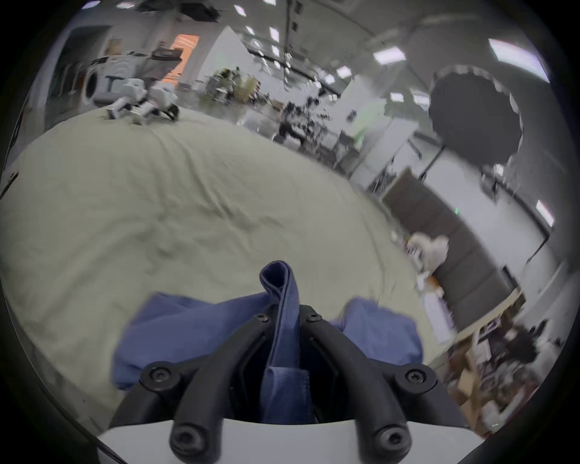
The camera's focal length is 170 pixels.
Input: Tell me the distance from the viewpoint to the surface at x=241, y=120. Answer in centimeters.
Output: 341.3
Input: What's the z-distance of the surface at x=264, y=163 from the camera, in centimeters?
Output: 59.9
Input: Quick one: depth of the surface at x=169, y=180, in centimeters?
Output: 29.0
